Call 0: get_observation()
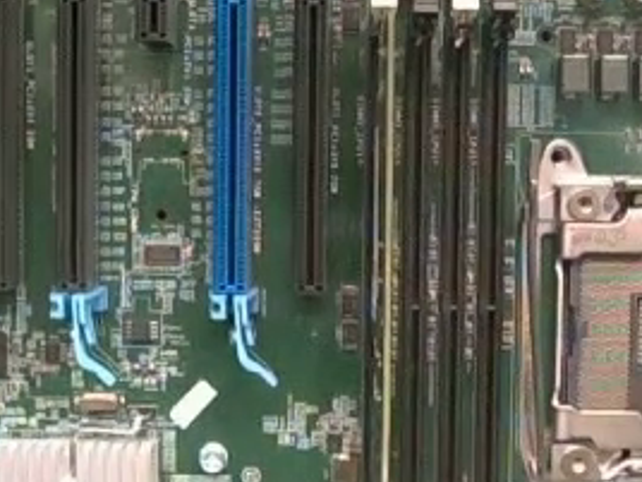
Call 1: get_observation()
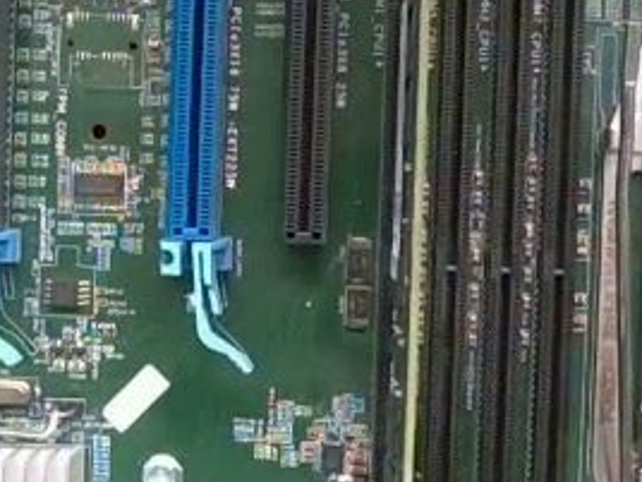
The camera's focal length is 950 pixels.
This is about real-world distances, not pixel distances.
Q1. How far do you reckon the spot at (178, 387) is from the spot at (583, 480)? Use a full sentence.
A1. Between the spot at (178, 387) and the spot at (583, 480), the distance is 8.0 centimetres.

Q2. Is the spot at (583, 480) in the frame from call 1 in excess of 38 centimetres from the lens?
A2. nope

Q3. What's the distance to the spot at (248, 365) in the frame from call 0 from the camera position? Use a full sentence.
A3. The distance between the lens and the spot at (248, 365) in the frame from call 0 is 24.2 centimetres.

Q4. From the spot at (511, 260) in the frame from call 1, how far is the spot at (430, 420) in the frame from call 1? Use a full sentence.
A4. The spot at (511, 260) in the frame from call 1 and the spot at (430, 420) in the frame from call 1 sit about 3.4 centimetres from each other.

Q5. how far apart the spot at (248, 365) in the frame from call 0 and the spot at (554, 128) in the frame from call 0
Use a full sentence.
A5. A straight line from the spot at (248, 365) in the frame from call 0 to the spot at (554, 128) in the frame from call 0 would be 10.3 centimetres long.

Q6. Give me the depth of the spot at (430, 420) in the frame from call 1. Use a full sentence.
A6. The spot at (430, 420) in the frame from call 1 has a depth from the camera of 18.0 centimetres.

